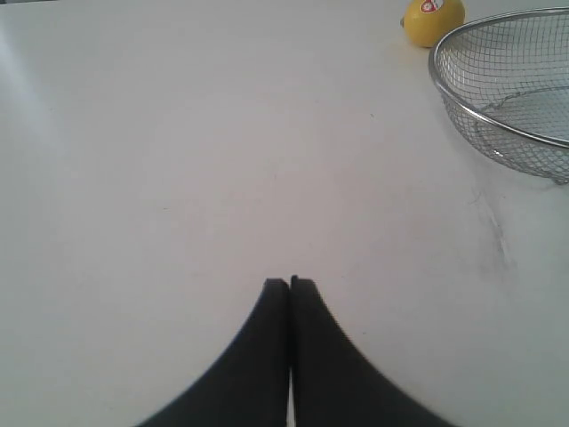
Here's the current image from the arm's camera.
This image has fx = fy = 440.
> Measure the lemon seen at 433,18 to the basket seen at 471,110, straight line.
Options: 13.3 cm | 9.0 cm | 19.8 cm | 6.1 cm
19.8 cm
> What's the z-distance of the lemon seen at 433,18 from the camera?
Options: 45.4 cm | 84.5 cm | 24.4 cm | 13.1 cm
45.4 cm
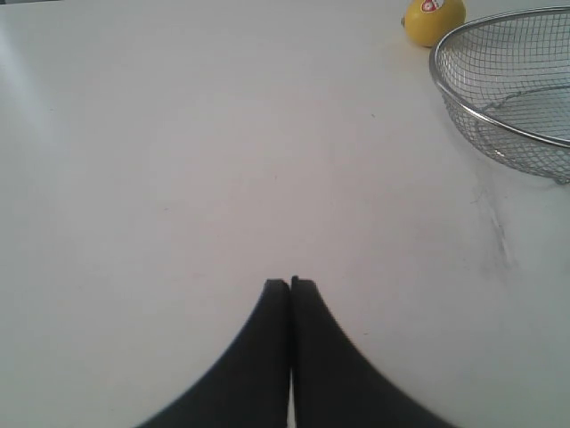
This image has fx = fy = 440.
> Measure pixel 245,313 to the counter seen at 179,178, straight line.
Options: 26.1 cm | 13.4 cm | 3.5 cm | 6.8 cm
13.4 cm
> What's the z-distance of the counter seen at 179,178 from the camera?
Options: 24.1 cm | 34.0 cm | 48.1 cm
34.0 cm
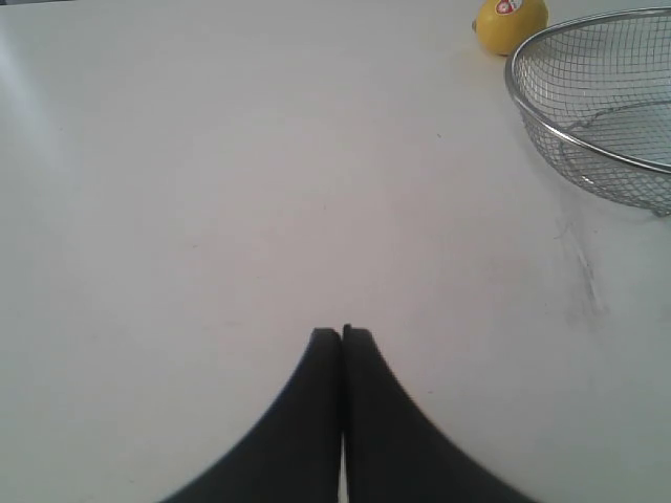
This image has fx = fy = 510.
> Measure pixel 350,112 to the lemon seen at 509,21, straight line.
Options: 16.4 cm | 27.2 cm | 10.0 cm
16.4 cm
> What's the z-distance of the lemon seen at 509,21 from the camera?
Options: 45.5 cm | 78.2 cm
45.5 cm
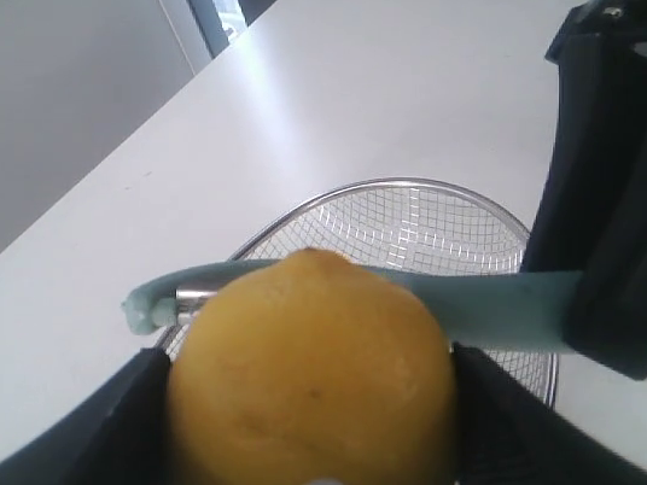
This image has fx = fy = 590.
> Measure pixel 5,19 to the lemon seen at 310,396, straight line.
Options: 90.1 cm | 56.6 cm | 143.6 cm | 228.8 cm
90.1 cm
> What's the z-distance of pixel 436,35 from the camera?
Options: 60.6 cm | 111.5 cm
60.6 cm
